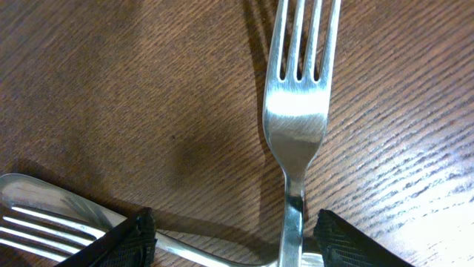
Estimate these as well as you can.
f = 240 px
**What is the remaining forward travel for the fingers to reach the utensil at pixel (28, 195)? Give it in mm. Leave out the unit.**
20

**Is the fork at pixel (297, 96) higher or lower than the gripper's aim point in the wrist camera, and by what distance? Give it in mm.**
up 44

**Please tell me the depth of the fork at pixel (297, 96) as seen from the camera. Give it in mm. Leave out the unit.**
98

**Lateral shift needed to align the end effector with the fork at pixel (297, 96)? Give it in mm.**
right 25

